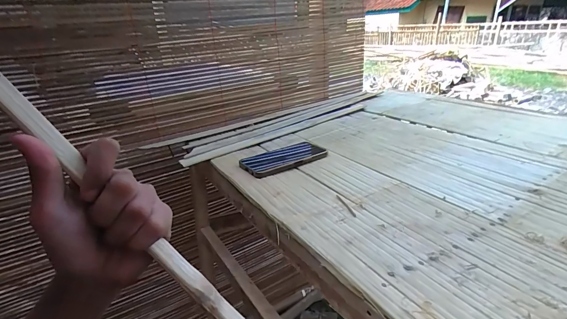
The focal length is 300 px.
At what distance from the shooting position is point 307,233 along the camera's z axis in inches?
15.12

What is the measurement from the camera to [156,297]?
907mm

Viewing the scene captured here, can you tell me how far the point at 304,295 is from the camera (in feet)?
4.131

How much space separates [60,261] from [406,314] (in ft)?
0.903

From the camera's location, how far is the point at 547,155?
21.22 inches

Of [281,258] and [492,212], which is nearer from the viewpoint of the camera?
[492,212]

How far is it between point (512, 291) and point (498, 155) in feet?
1.159

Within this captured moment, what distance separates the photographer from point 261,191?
49.8cm

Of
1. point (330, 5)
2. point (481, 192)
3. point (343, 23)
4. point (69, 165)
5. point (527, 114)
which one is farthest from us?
point (343, 23)

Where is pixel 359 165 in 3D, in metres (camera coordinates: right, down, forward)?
(0.142, 0.012, 0.568)

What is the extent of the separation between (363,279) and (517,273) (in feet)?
0.506

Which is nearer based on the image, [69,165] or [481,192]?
[69,165]

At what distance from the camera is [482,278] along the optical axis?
0.997 feet

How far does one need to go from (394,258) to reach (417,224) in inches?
3.03

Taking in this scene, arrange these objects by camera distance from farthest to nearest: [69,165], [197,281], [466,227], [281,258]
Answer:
1. [281,258]
2. [466,227]
3. [197,281]
4. [69,165]

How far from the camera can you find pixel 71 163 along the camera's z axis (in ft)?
0.688

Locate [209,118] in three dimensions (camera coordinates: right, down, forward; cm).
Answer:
(-20.3, -11.3, 82.9)

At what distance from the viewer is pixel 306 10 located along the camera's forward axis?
835mm

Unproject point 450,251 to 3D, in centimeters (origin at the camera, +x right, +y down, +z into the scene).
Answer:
(18.7, 10.3, 34.2)

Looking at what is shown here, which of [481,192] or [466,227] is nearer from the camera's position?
[466,227]

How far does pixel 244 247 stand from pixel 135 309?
1.199 feet

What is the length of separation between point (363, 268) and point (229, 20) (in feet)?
2.053

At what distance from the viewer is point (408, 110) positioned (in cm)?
84.2
